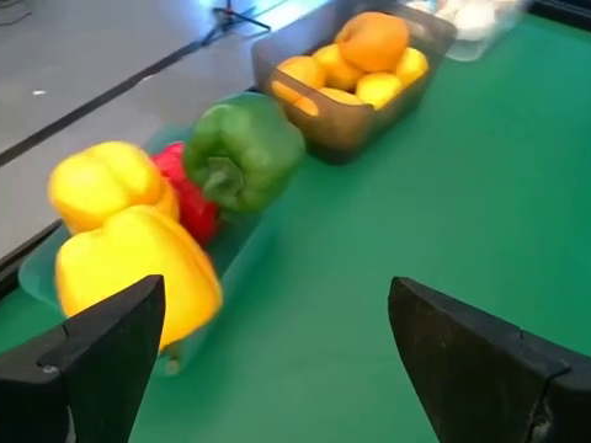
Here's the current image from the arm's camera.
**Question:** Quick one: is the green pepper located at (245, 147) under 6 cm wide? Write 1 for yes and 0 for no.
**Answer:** 0

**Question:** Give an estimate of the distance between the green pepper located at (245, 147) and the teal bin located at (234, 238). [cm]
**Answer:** approximately 11.8 cm

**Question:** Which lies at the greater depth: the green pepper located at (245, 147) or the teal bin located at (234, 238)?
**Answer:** the teal bin

